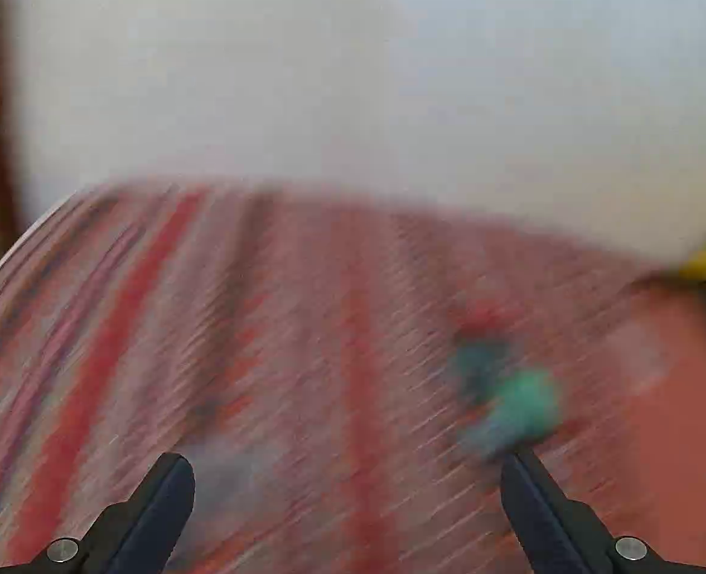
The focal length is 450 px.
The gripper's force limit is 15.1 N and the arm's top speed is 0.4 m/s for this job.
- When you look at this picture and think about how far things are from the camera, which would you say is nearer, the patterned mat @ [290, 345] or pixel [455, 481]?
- pixel [455, 481]
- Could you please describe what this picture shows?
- It is a blurry view past two dark gripper fingers of a striped woven cloth with a few indistinct colourful items on it, in front of a pale wall.
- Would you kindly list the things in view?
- Gripper fingers, striped cloth, blurry colourful items, pale wall
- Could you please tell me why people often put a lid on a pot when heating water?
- A lid keeps heat in, so the water boils sooner.
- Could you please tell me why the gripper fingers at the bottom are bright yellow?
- The gripper fingers are actually dark, not bright yellow.
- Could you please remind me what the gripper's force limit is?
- The gripper's force limit is 15.1 N.
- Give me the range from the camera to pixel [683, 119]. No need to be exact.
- 613 millimeters
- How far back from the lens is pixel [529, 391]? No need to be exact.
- 354 millimeters
